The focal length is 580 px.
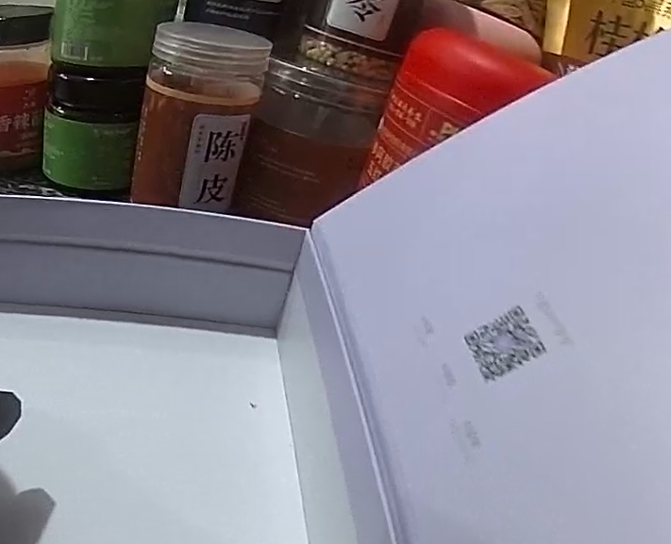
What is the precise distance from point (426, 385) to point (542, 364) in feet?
0.111

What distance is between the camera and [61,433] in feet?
0.616

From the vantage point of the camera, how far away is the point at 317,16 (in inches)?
11.99

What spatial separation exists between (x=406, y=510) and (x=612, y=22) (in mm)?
280

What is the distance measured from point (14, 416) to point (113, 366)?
0.241ft

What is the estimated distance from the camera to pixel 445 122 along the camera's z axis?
0.253 m

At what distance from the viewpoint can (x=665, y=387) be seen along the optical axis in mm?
120

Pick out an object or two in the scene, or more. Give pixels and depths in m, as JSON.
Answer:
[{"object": "white box", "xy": [161, 449], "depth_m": 0.196}]

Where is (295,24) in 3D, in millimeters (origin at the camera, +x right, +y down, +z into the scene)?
(-17, -146, 316)

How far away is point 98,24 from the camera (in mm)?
290

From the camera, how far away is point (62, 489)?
0.168m

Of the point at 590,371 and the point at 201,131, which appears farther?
the point at 201,131

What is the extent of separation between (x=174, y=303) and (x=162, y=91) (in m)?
0.110

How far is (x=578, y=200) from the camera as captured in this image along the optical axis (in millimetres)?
174

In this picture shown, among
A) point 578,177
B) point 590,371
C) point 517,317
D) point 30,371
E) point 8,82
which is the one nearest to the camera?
point 590,371

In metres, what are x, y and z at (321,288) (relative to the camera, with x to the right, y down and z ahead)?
(-0.005, 0.006, 0.220)

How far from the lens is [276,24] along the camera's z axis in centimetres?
32.1

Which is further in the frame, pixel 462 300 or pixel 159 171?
pixel 159 171
